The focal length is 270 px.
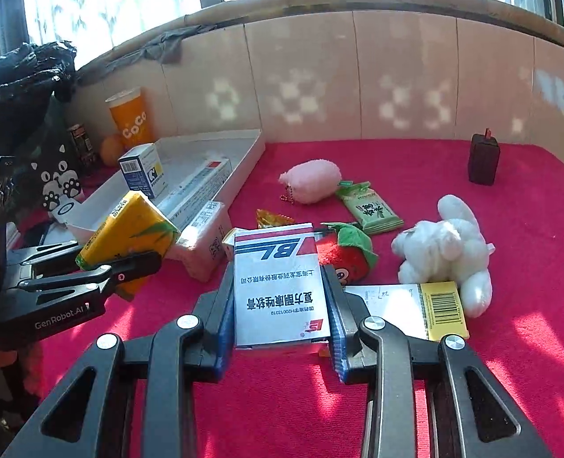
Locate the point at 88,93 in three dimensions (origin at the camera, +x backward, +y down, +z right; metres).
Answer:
(-0.515, -0.343, -0.510)

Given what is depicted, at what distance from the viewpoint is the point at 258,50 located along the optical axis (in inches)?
16.54

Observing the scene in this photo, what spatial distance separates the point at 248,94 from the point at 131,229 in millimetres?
401

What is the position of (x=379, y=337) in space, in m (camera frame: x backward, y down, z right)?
(-0.071, 0.032, 0.028)

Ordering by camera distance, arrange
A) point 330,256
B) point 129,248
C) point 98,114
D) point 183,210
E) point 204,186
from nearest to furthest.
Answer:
1. point 129,248
2. point 330,256
3. point 183,210
4. point 204,186
5. point 98,114

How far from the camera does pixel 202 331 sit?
7.6cm

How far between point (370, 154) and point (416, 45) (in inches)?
8.83

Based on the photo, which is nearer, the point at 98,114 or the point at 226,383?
the point at 226,383

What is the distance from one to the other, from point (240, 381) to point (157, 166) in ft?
1.19

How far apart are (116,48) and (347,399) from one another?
2.482ft

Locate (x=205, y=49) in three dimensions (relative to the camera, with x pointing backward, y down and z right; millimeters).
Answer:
(-429, -345, -149)

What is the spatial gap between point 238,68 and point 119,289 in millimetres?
447

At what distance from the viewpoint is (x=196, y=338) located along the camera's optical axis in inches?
2.92

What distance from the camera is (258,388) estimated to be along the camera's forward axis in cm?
18.1

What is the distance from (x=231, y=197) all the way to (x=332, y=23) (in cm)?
34.6

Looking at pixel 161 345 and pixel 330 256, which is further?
pixel 330 256

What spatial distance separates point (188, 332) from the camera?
0.238 ft

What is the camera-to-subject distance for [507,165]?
346 millimetres

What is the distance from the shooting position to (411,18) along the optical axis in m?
0.33

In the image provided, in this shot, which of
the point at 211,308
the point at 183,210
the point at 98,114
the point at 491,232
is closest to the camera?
the point at 211,308

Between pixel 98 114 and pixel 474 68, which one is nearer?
pixel 474 68

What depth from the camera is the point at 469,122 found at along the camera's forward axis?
41.5 cm

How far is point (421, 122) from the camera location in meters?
0.44
